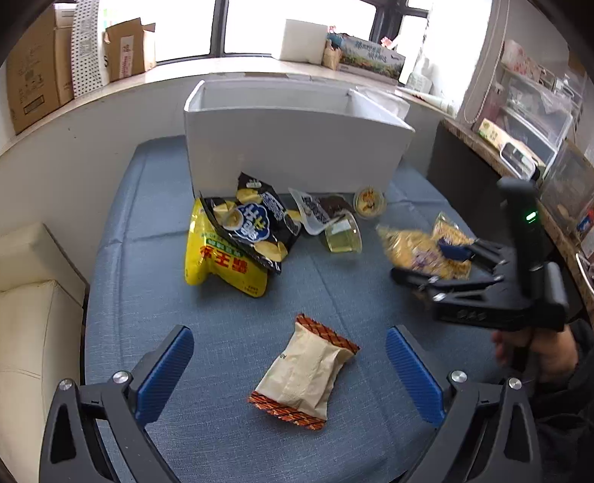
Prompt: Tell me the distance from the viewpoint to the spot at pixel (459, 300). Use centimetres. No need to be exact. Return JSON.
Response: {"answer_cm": 14}

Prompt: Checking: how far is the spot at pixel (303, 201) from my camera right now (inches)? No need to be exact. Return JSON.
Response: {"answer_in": 11}

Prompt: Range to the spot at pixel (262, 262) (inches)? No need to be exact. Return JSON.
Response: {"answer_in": 8}

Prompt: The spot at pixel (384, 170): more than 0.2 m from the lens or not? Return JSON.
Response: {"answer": true}

